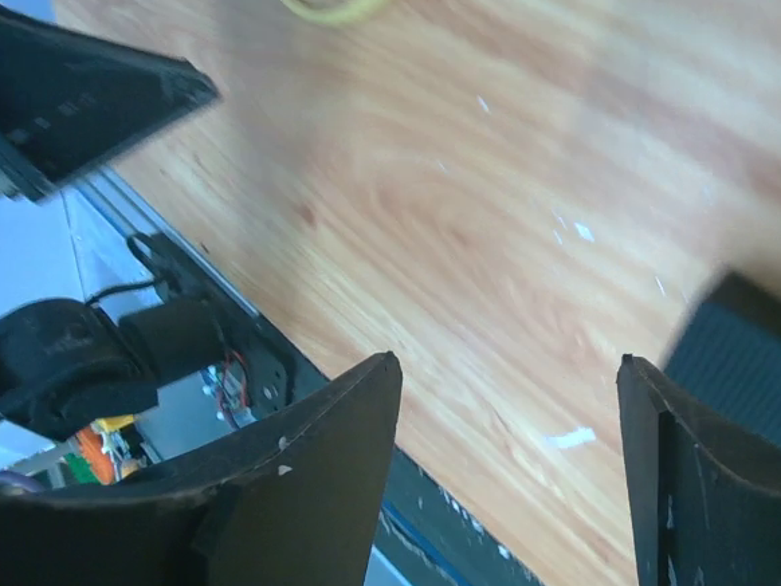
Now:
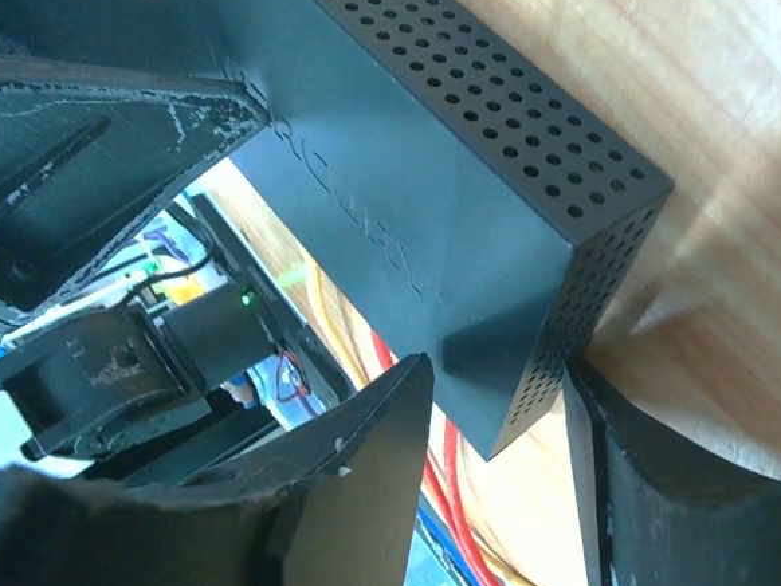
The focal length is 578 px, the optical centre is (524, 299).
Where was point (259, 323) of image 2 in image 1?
[212, 323]
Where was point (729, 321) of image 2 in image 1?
[551, 25]
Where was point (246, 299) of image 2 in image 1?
[201, 303]
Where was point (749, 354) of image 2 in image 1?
[562, 39]
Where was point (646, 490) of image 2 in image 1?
on the gripper
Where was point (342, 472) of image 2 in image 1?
on the gripper
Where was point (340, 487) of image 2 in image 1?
on the gripper
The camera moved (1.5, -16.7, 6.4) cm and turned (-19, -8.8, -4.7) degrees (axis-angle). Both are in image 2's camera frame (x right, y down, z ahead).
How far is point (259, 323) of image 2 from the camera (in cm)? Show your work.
In image 1: (212, 323)
Lens distortion: small
Without the rotation = (212, 323) rotated by (19, 8.8, 4.7) degrees = (314, 109)
Parallax in y = 109 - 323 = -214 px
Pixels from centre = 109 - 299 = -190 px
Depth = (focal length × move down - pixels from centre × move ahead) / parallax = (578 × (-16.7) - (-190) × 6.4) / (-214) = (-9652.6 - (-1216)) / (-214) = -8436.6 / (-214) = 39.4 cm
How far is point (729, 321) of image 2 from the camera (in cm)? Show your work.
In image 1: (551, 25)
Lens distortion: small
Without the rotation = (551, 25) rotated by (19, 8.8, 4.7) degrees = (701, -270)
Parallax in y = -270 - 321 = -591 px
Pixels from centre = -270 - 299 = -569 px
Depth = (focal length × move down - pixels from centre × move ahead) / parallax = (578 × (-16.7) - (-569) × 6.4) / (-591) = (-9652.6 - (-3641.6)) / (-591) = -6011 / (-591) = 10.2 cm
